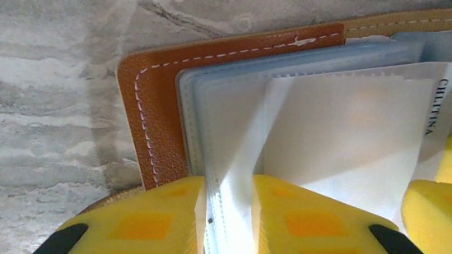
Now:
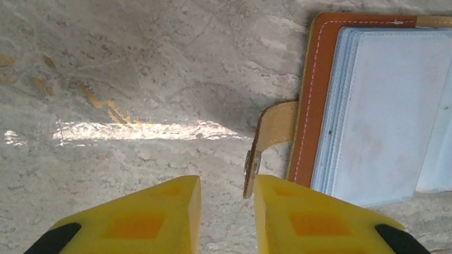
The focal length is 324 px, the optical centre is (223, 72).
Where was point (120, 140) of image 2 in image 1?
out of view
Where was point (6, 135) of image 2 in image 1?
out of view
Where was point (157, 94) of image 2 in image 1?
out of view
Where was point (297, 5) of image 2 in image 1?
[12, 88]
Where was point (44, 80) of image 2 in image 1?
out of view
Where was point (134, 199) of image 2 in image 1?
on the gripper
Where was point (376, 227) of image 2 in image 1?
on the gripper
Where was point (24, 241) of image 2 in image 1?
out of view
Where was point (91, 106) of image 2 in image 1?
out of view
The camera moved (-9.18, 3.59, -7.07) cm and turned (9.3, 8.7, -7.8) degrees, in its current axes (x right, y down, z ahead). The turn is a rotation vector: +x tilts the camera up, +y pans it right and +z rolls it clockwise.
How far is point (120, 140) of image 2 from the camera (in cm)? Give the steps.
Same point in image 1: out of view, so can't triangulate
Estimated depth ≈ 13.0 cm
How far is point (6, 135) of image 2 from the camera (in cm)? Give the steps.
Same point in image 1: out of view, so can't triangulate
Estimated depth ≈ 11.6 cm
